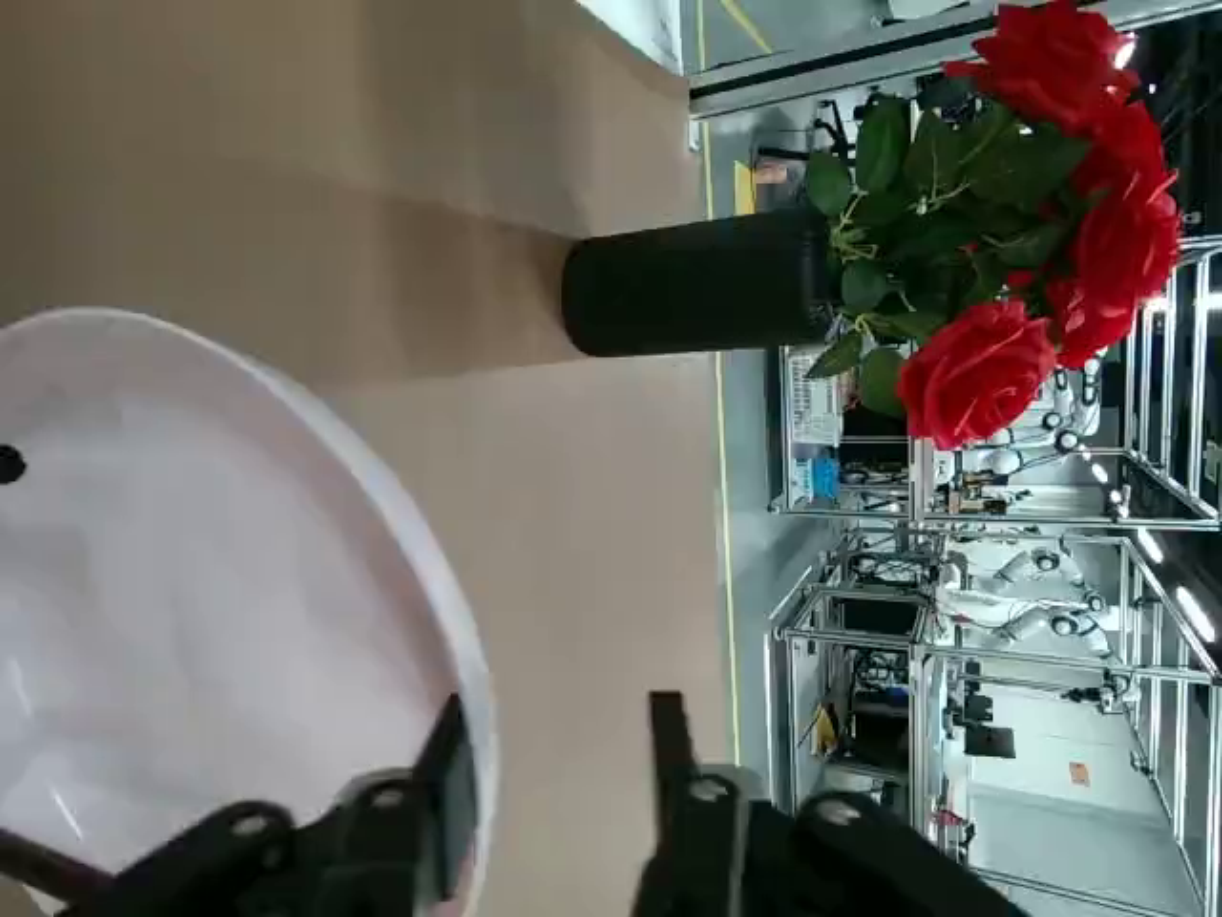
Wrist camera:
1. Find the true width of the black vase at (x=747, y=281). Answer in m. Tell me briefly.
That'd be about 0.091 m.
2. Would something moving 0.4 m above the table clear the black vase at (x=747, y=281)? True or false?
True
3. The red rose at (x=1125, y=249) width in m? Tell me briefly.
roughly 0.057 m
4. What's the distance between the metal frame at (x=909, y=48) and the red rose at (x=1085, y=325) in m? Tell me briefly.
Close to 0.312 m.
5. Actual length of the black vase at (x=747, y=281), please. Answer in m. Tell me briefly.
Probably 0.196 m.
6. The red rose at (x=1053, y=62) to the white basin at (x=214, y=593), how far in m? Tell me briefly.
I get 0.469 m.
